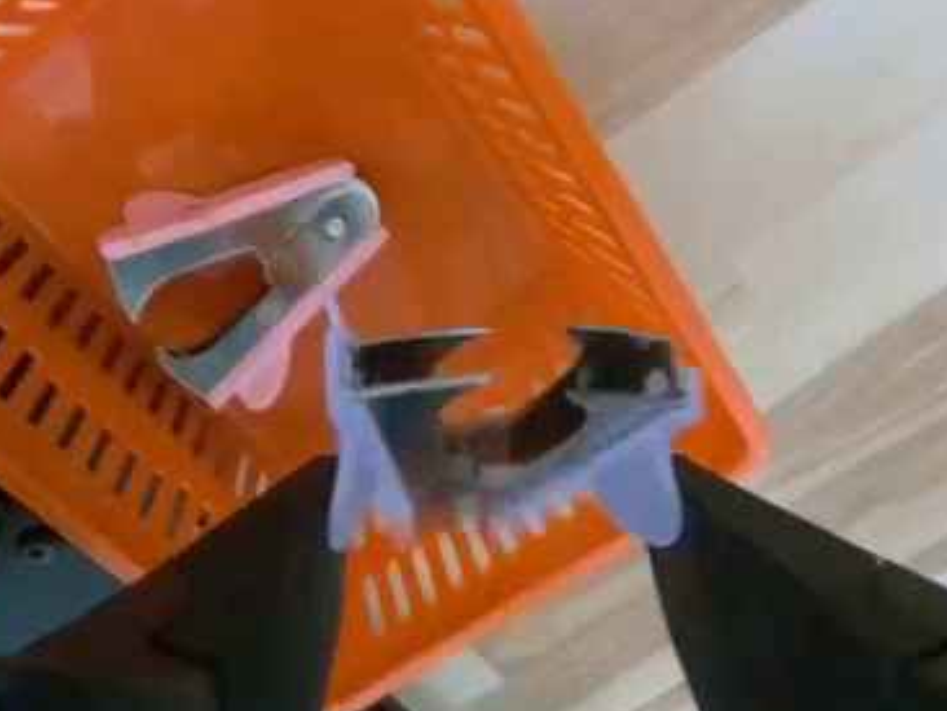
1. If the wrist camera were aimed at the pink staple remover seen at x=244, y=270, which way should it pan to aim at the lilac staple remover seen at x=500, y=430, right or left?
Right
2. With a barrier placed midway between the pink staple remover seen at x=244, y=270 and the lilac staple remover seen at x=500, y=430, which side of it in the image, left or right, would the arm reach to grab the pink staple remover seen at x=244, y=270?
Left
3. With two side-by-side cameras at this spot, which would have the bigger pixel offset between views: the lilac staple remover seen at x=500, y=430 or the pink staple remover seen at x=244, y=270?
The lilac staple remover
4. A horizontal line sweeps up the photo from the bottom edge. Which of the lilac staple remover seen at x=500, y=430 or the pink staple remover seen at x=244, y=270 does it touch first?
The lilac staple remover
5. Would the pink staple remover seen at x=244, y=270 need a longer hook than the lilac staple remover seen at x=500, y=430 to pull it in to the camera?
Yes
